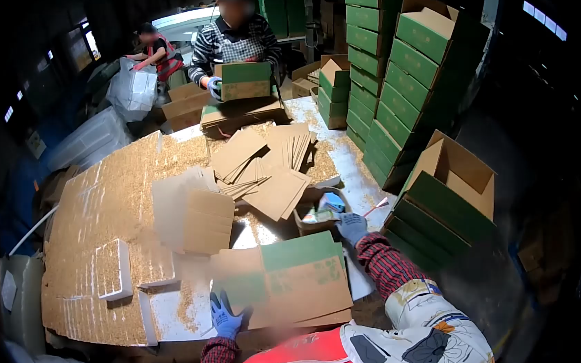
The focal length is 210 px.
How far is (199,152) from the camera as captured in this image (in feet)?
3.20

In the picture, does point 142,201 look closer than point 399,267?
No

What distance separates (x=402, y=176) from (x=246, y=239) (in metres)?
0.68

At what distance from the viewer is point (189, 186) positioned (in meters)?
0.74

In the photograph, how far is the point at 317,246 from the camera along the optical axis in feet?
5.44

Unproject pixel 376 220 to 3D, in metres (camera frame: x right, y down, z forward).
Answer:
(0.358, 0.160, 0.820)

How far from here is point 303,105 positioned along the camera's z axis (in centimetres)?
127.6

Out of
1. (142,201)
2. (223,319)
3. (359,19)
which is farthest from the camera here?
(142,201)

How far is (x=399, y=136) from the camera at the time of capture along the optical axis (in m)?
0.67

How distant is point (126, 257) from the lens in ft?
2.15

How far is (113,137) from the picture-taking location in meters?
1.74

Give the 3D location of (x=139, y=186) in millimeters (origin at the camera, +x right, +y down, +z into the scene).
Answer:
(-771, 19, 883)

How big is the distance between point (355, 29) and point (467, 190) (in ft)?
2.18

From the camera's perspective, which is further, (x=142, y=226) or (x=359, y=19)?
(x=142, y=226)

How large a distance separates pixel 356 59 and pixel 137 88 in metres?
1.80

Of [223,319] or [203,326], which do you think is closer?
[223,319]

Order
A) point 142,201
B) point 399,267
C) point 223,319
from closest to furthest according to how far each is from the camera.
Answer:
point 399,267
point 223,319
point 142,201

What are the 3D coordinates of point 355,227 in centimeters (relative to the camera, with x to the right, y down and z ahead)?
(19.7, 13.9, 61.0)

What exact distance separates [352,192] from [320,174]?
0.16m

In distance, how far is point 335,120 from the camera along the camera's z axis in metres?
1.07

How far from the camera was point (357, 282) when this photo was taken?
673 millimetres

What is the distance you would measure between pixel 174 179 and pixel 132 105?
53.76 inches

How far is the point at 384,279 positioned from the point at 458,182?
358 millimetres
